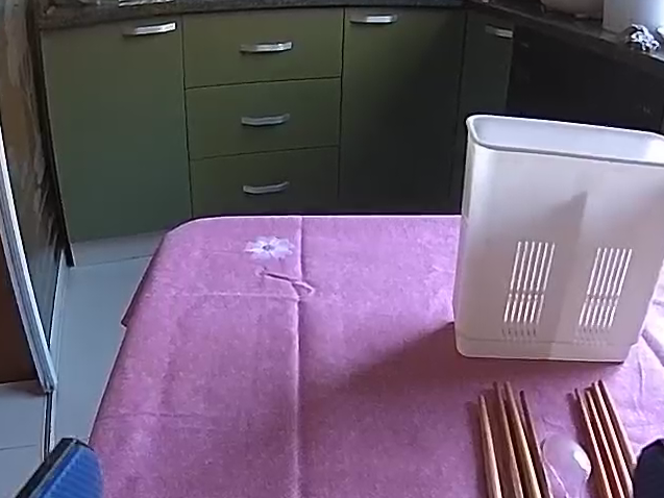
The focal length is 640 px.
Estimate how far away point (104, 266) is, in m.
1.904
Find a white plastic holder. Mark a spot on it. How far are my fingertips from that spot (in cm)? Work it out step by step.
Where the fingertips would meet: pixel (363, 435), depth ~ 13.1 cm
White plastic holder: pixel (570, 213), depth ~ 38.1 cm
Ahead = object depth - fingertip depth = 38.1 - 13.1 = 25.0 cm
Right of the fingertips ~ 12.7 cm
Down from the fingertips ~ -6.9 cm
Distance = sqrt(ahead**2 + right**2 + down**2) = sqrt(25.0**2 + 12.7**2 + (-6.9)**2) = 28.9 cm
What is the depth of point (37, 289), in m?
1.415
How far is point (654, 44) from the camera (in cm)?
124.8
